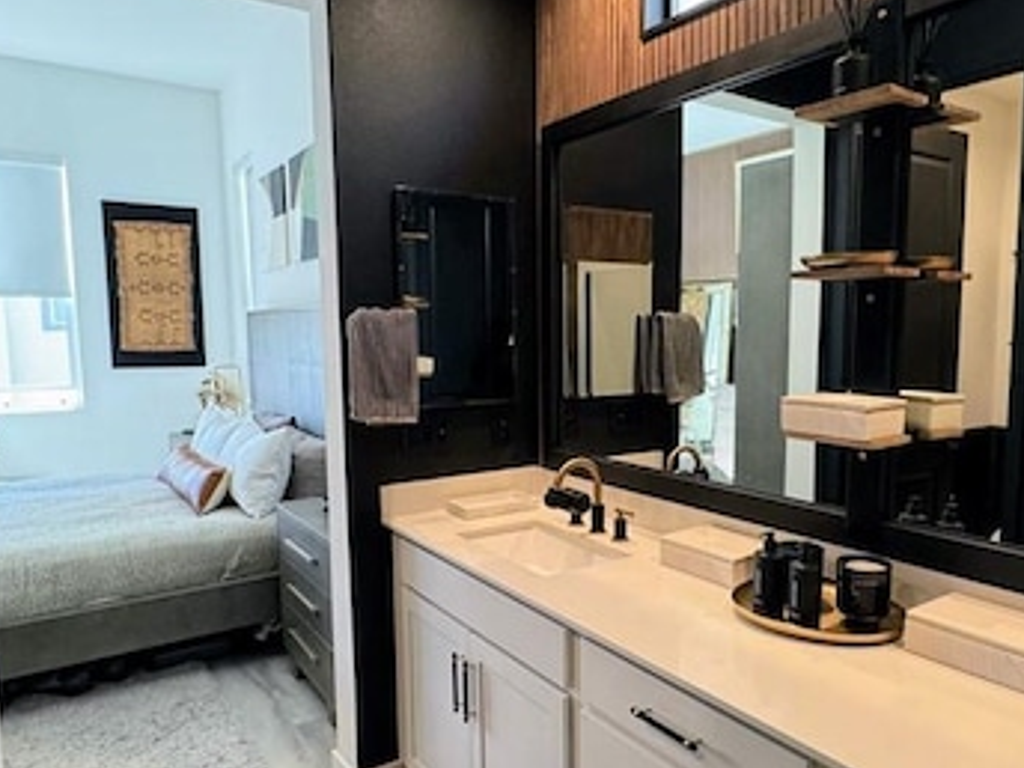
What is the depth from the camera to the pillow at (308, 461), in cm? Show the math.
Opposite edges: (316, 435), (304, 499)
Real span parallel to the image plane ≈ 29.6 cm
Apparent span = √((316 - 304)² + (499 - 435)²) = 65 px
Focal length ≈ 780 px
Distance from the camera = focal length × real span / apparent span = 780 × 29.6 / 65 = 355.2 cm
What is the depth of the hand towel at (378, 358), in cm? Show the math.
Opposite edges: (379, 307), (384, 426)
Real span parallel to the image plane ≈ 33.5 cm
Apparent span = √((384 - 379)² + (426 - 307)²) = 119 px
Distance from the camera = focal length × real span / apparent span = 780 × 33.5 / 119 = 219.6 cm
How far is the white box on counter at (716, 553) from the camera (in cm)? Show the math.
Opposite edges: (660, 540), (752, 570)
Real span parallel to the image plane ≈ 22.9 cm
Apparent span = √((752 - 660)² + (570 - 540)²) = 97 px
Distance from the camera = focal length × real span / apparent span = 780 × 22.9 / 97 = 184.1 cm
